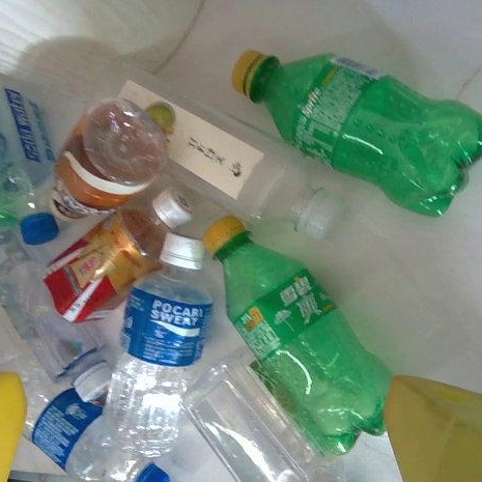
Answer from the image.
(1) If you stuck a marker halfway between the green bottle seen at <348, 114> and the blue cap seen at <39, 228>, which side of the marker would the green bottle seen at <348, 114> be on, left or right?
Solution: Right.
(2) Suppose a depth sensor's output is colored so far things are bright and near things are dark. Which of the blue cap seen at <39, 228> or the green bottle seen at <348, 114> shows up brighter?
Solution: The blue cap.
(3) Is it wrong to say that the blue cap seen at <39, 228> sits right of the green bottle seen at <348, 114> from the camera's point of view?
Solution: Yes.
